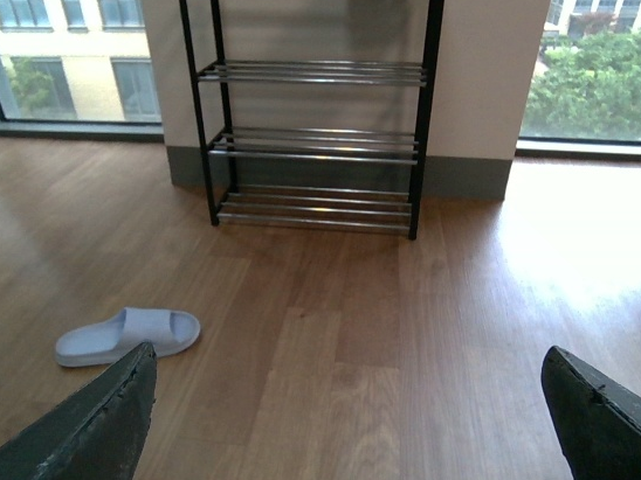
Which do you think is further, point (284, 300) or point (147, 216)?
point (147, 216)

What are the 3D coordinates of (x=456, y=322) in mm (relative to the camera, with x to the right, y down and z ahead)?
(246, 151, 843)

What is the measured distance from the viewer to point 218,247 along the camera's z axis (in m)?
1.073

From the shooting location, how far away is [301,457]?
2.046 ft

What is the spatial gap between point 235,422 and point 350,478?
184 mm

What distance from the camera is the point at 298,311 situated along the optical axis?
87.5cm

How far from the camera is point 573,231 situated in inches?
44.44

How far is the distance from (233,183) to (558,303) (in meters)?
0.884

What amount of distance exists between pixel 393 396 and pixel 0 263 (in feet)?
2.935

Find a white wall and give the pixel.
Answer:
(487, 50)

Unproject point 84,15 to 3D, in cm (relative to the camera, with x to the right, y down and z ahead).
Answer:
(-80.9, -77.1, 159.1)

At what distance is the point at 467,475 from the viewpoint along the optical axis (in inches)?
23.60

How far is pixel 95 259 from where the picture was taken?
102.1 cm

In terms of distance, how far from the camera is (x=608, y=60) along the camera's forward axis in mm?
1443

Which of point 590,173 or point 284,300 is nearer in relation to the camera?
point 284,300

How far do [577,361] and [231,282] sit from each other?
0.898 meters

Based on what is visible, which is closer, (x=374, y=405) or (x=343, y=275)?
(x=374, y=405)

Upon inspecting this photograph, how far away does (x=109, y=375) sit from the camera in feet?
0.272
